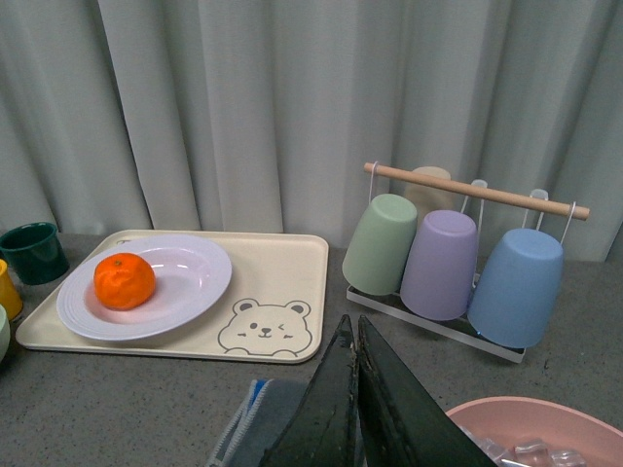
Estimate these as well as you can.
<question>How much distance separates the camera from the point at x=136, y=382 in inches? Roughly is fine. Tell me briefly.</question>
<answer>It's 17 inches away.</answer>
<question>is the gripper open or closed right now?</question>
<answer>The gripper is closed, or very nearly so.</answer>
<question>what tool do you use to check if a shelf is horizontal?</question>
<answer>a spirit level</answer>
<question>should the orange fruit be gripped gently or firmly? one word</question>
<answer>gently</answer>
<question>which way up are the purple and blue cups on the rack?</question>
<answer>upside down</answer>
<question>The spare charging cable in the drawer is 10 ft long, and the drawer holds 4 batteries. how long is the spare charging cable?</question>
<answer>10 ft</answer>
